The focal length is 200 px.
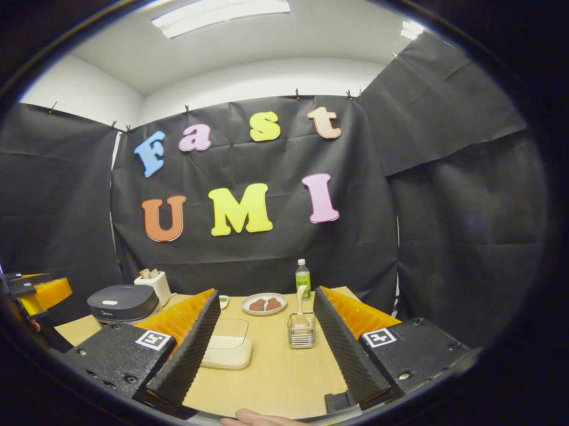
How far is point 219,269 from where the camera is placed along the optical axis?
0.987 meters

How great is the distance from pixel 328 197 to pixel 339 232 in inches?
8.94

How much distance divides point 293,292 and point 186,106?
1.664 metres

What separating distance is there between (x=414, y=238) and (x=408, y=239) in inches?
1.93

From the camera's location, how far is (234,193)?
1078mm

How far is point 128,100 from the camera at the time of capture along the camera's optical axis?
4.234ft

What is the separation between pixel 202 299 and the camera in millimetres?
117

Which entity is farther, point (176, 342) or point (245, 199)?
point (245, 199)

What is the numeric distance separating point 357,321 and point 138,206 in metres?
1.292

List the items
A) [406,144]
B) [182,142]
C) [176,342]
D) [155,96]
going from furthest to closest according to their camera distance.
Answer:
[155,96] > [182,142] > [406,144] > [176,342]

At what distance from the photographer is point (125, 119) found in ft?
4.246

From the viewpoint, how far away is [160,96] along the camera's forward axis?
1.375m

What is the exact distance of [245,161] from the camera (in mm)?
1096

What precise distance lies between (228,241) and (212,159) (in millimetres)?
585

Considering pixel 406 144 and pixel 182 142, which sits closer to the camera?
pixel 406 144

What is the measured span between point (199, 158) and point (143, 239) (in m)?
0.687

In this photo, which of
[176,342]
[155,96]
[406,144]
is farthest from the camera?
[155,96]

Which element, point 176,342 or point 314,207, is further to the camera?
point 314,207

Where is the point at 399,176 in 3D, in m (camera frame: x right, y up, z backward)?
(0.671, 0.240, -0.936)

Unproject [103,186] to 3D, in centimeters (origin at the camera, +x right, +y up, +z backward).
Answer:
(-122.7, 22.7, -85.0)

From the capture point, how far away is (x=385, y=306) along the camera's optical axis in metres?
0.971

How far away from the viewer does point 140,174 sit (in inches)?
38.26

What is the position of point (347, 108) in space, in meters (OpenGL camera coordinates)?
(0.490, 0.870, -1.160)
